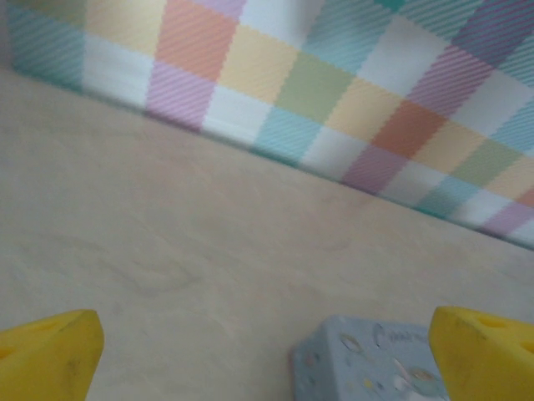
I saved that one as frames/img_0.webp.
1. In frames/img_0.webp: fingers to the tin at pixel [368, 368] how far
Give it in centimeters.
22 centimetres.
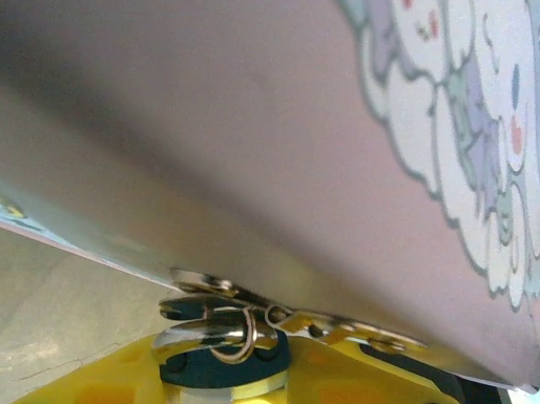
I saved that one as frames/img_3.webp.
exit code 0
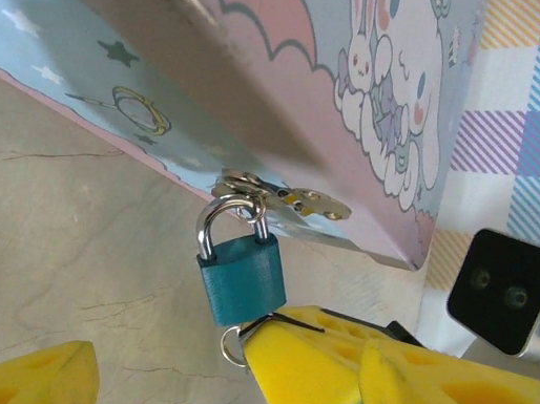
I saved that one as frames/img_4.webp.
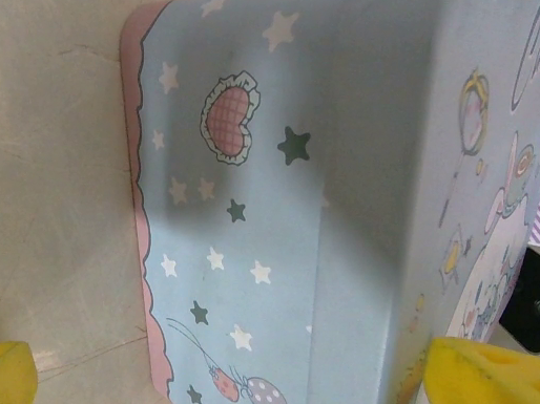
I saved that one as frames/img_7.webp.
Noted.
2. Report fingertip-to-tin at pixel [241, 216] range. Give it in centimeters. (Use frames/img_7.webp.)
3 centimetres.
